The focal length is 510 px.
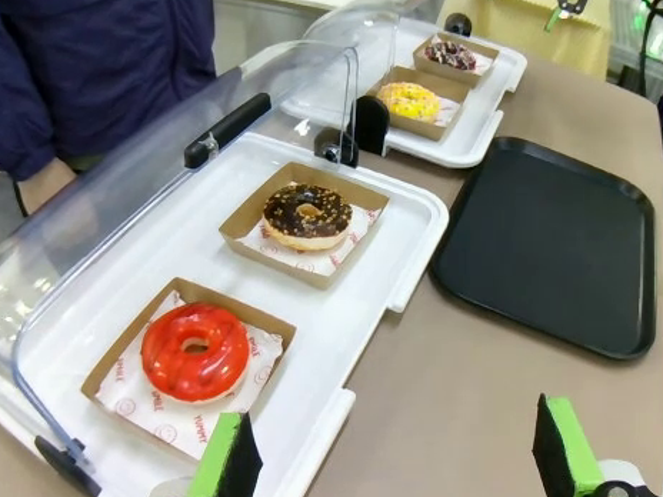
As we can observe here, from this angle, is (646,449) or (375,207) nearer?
(646,449)

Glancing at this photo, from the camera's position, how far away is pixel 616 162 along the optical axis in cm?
73.8

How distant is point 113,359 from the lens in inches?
16.64

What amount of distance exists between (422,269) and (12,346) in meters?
0.374

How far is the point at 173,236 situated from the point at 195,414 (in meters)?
0.220

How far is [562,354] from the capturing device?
468 mm

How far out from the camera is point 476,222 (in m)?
0.599

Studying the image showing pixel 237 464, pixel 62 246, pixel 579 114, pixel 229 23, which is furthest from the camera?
pixel 229 23

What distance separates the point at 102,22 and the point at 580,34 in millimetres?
1491

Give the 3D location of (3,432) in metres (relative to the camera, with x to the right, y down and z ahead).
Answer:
(-0.297, 0.158, 0.377)

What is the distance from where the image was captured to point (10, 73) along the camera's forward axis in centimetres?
49.0

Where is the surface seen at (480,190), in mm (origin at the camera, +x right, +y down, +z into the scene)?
(192, -76, 645)

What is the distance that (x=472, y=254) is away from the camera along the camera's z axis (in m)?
0.559

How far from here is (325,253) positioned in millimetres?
532

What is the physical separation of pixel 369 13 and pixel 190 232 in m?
0.334

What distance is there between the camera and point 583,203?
0.646 m

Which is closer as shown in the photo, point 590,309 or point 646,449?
point 646,449
